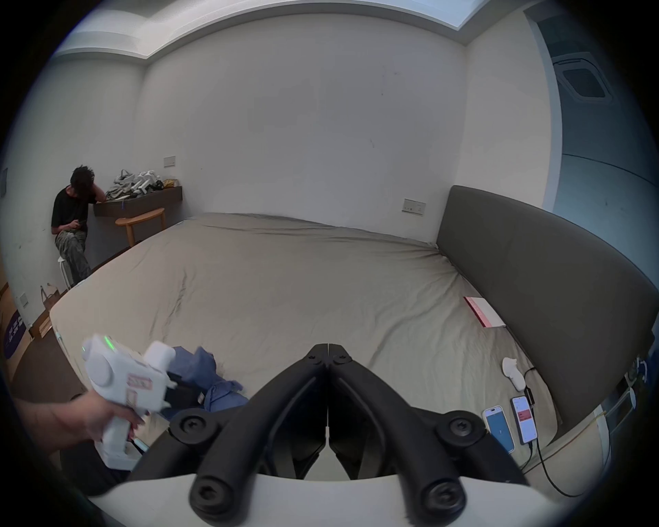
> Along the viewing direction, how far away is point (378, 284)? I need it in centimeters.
roughly 79.4 cm
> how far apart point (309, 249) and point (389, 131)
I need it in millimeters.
roughly 994 mm
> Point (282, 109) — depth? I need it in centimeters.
roughly 108.4 cm
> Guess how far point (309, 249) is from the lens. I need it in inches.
roughly 39.9 in
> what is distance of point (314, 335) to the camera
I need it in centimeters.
roughly 51.9 cm
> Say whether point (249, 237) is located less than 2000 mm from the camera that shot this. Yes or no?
yes
